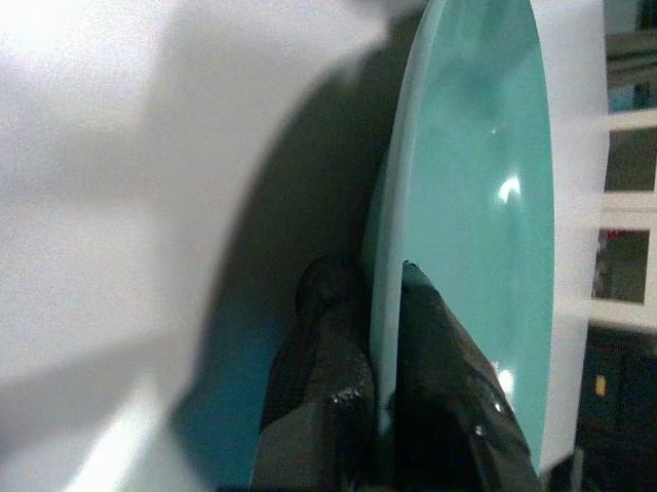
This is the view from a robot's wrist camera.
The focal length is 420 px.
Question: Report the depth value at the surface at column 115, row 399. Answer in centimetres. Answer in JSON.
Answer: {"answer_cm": 7.3}

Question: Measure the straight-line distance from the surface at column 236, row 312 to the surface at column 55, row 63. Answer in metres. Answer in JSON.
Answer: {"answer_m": 0.054}

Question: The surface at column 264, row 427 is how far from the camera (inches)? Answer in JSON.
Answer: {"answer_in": 2.2}

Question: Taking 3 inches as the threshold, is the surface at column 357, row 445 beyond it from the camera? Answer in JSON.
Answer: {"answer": false}

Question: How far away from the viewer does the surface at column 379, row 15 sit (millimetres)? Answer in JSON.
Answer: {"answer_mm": 120}

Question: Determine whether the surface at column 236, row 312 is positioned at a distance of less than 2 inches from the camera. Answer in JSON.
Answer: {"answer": false}

